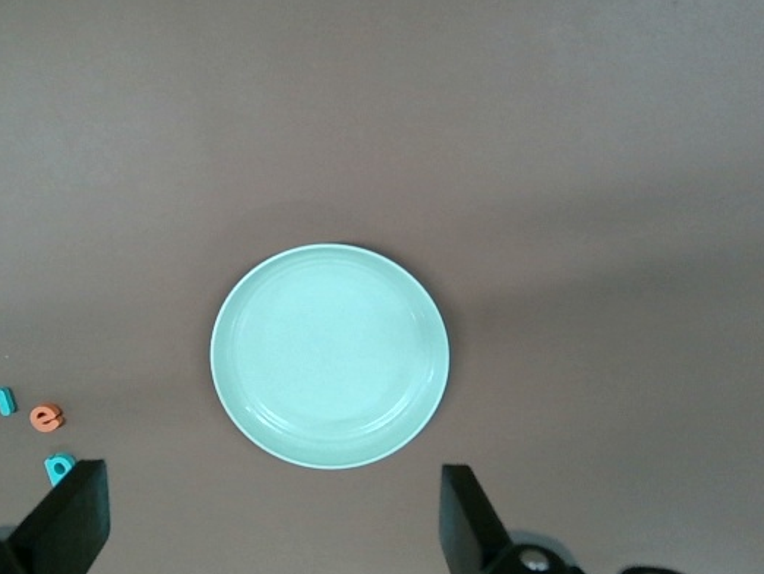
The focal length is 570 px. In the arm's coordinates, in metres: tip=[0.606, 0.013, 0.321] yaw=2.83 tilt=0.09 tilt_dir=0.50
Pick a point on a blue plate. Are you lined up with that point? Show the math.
Blue plate: pixel (331, 349)
Spot straight below the gripper: (322, 274)
Gap right in the picture ≈ 0.007 m
Gap up in the picture ≈ -0.066 m
Picture right, in the arm's axes = (cos(yaw), sin(yaw)) = (cos(2.83), sin(2.83)) = (-0.952, 0.307)
Picture up, in the arm's axes = (-sin(yaw), cos(yaw)) = (-0.307, -0.952)
Move = gap right · picture right + gap up · picture up = 0.007 · (-0.952, 0.307) + (-0.066) · (-0.307, -0.952) = (0.014, 0.065) m
New position = tip + move = (0.606, 0.013) + (0.014, 0.065) = (0.620, 0.078) m
Length of the move = √(0.014² + 0.065²) = 0.066 m
Lined up (within 0.02 m)? 0.066 ≥ 0.02, so no
